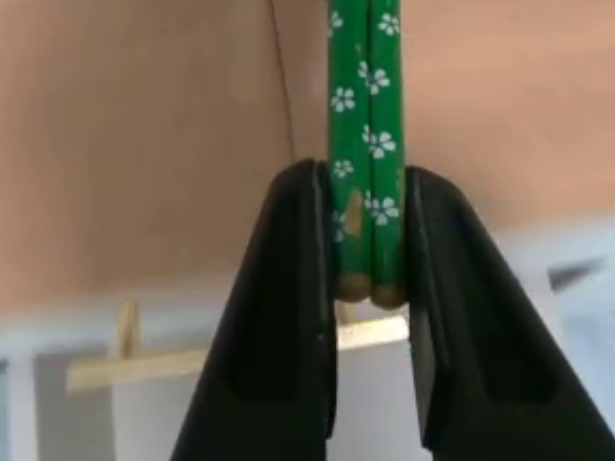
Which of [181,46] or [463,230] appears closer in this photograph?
[463,230]

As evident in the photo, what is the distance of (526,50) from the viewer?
205 millimetres

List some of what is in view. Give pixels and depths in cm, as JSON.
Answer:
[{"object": "green chopsticks", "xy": [358, 58], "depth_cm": 14.0}]

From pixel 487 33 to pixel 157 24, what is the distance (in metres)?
0.103

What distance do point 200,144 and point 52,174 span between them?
46 millimetres

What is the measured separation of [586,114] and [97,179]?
0.476 ft

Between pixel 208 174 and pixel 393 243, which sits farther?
pixel 208 174

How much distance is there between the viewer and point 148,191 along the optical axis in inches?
8.18

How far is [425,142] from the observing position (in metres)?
0.202

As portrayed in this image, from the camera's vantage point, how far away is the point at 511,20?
8.18 inches

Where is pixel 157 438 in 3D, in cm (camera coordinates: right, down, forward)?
(-12.3, 17.0, 57.7)

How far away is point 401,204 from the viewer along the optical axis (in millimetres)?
133

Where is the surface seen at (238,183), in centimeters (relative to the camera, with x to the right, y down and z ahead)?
(-2.0, -1.4, 20.6)

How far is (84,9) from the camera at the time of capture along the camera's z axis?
0.223 meters

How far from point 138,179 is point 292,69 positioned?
0.188ft

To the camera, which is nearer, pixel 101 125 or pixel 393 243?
pixel 393 243

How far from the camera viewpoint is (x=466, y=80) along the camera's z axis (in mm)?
206

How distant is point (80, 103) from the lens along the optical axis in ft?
0.708
